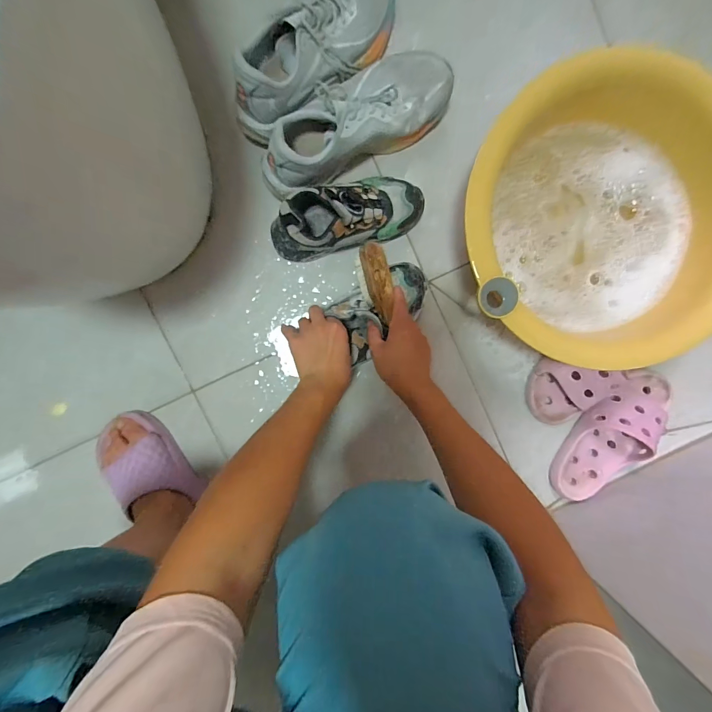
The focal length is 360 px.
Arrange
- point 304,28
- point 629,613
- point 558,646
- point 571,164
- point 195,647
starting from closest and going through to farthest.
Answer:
point 195,647 → point 558,646 → point 629,613 → point 304,28 → point 571,164

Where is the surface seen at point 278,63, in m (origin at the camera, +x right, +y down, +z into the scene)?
(-0.103, -0.391, 0.479)

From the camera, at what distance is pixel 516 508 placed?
317mm

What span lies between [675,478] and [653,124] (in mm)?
497

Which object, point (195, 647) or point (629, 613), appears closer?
point (195, 647)

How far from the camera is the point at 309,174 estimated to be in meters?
0.46

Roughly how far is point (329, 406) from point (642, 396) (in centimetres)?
49.7

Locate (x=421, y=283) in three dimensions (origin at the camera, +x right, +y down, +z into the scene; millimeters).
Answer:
(93, -104, 511)

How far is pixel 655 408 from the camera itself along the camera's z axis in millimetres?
541

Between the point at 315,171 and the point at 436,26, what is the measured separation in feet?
1.08

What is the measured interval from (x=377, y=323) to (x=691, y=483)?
1.698 feet

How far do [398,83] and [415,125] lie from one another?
0.06 m

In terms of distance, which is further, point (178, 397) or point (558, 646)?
point (178, 397)

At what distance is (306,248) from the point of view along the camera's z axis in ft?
1.66

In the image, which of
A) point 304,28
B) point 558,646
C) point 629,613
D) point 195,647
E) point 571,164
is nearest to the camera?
point 195,647

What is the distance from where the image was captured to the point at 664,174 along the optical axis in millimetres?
484

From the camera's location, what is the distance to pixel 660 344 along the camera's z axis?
43.2cm

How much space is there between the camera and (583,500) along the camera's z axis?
0.57 metres

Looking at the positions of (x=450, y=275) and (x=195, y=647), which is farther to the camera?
(x=450, y=275)

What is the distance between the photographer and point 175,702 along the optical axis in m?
0.17

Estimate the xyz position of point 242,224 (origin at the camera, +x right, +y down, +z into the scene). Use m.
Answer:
(-0.171, -0.197, 0.539)

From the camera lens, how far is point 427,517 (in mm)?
261

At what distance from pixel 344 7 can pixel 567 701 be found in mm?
732
